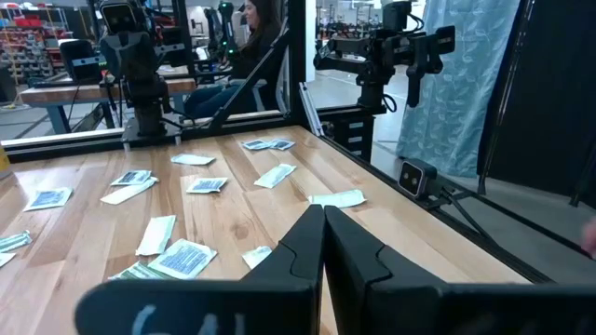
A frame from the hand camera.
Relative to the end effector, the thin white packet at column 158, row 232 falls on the left.
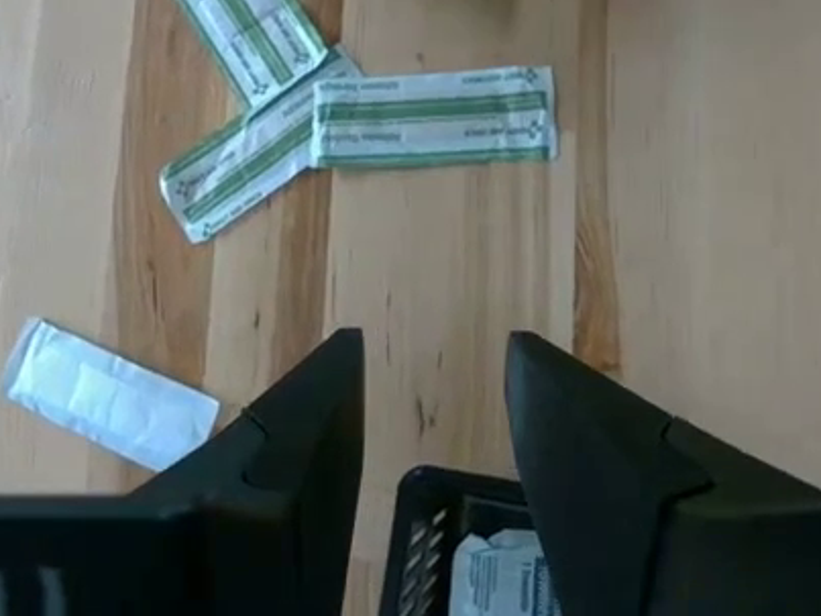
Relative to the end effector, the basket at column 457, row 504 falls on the right.
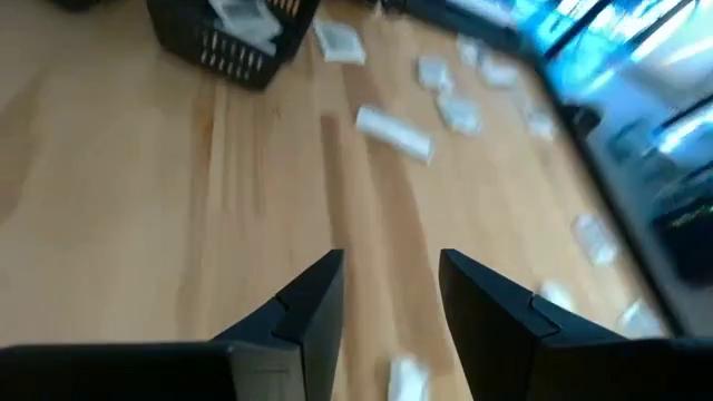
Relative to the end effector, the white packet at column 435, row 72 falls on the right.
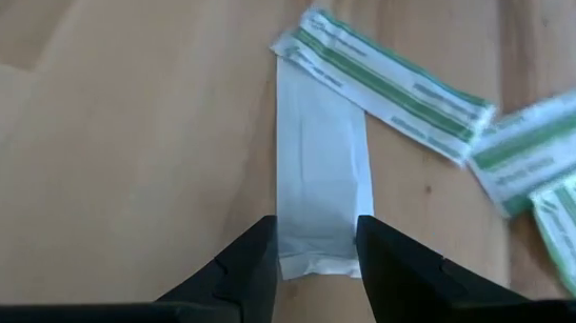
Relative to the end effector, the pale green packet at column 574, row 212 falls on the right.
